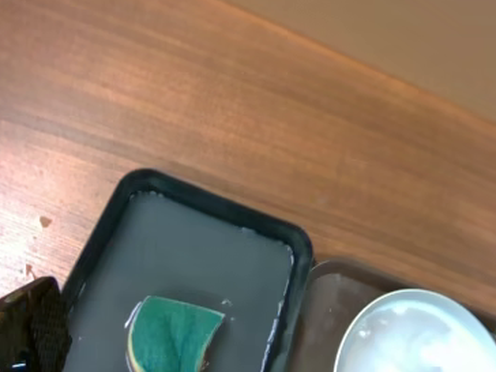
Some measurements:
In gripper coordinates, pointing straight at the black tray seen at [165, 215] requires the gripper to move down.
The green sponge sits 11.9 inches from the gripper's fingertips.
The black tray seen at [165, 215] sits 13.7 inches from the gripper's fingertips.
